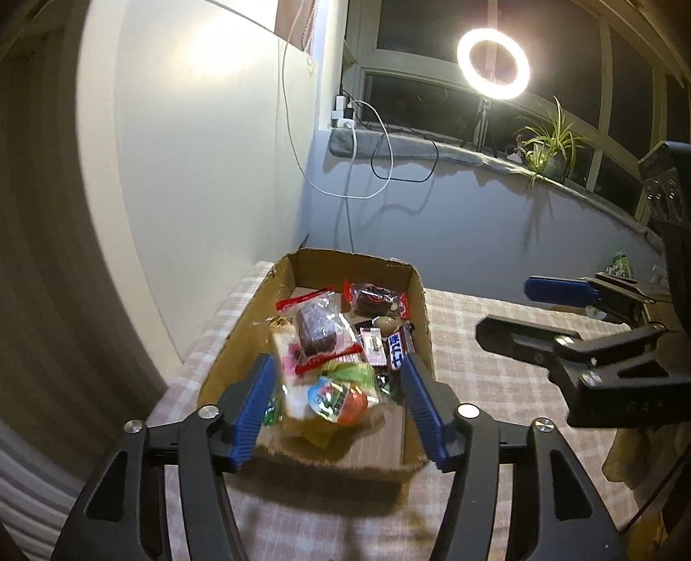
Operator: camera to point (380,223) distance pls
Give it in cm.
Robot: Looks like 80.0 centimetres.
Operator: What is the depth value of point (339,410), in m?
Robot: That's 0.172 metres.
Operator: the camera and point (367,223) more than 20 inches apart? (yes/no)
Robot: Yes
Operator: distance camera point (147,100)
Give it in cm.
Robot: That's 14.4 centimetres.
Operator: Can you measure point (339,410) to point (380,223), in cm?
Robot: Around 68.8 centimetres.
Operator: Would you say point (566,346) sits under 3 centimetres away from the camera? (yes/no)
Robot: No
